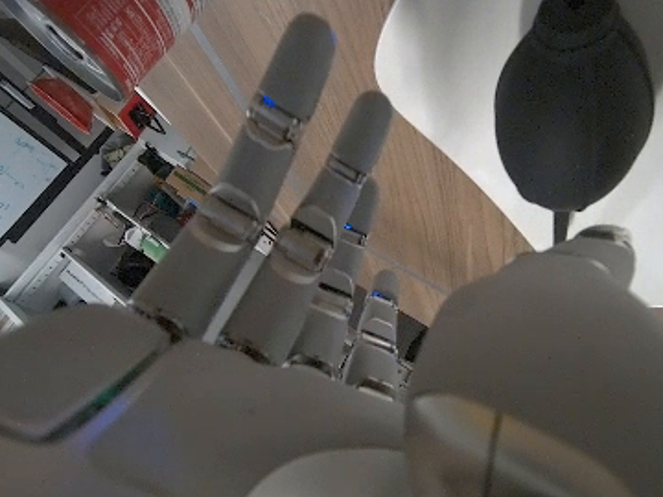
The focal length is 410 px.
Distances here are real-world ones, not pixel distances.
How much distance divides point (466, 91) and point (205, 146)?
1.691 ft

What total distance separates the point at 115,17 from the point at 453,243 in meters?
0.280

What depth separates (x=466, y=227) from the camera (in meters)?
0.326

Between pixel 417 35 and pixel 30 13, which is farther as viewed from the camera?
pixel 30 13

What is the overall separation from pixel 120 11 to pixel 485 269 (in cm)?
31.2

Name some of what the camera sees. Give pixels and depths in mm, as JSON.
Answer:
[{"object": "blower", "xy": [573, 109], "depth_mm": 125}]

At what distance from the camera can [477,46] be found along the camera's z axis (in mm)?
176

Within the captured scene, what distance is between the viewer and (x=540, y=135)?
0.135 m

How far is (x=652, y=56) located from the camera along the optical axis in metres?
0.132

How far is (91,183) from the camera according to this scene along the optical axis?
7.341ft

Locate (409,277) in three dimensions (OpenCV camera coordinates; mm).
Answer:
(107, 36, 534)

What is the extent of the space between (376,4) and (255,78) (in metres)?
0.177

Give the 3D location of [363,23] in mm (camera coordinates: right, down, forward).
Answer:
(19, -111, 224)

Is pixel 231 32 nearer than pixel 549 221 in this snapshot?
No

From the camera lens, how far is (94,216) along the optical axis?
217.2 centimetres

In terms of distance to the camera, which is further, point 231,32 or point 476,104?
point 231,32

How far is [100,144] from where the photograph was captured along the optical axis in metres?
2.046

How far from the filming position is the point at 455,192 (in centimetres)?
29.5
